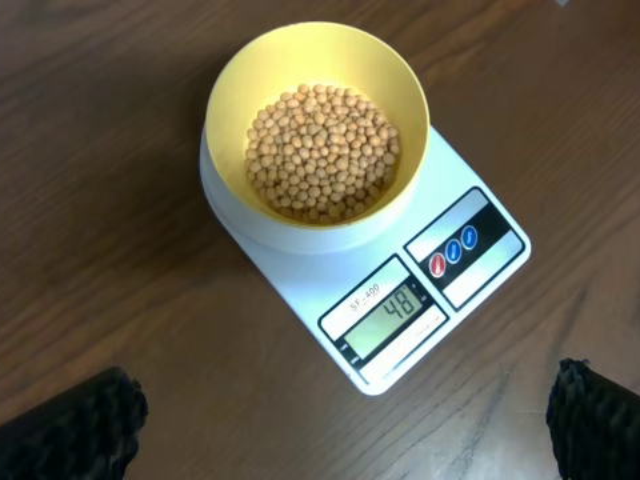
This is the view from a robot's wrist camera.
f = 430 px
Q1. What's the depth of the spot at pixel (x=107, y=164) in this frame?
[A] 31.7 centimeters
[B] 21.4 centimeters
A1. A

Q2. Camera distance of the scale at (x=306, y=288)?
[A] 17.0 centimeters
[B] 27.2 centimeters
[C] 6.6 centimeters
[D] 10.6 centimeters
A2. B

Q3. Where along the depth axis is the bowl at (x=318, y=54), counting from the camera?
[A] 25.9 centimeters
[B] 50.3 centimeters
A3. A

